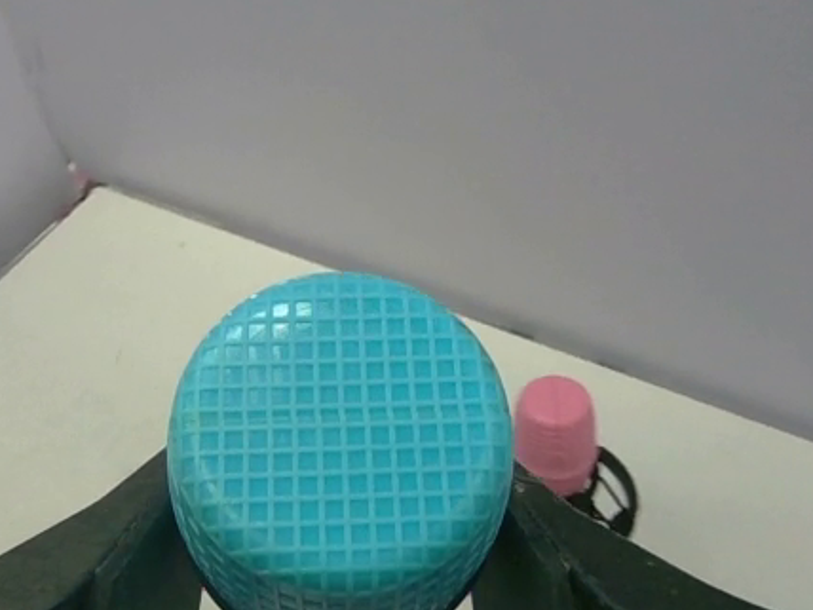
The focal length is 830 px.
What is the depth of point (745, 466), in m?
0.667
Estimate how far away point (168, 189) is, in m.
0.922
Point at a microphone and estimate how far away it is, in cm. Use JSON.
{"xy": [339, 420], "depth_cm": 9.8}
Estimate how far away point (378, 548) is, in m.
0.091
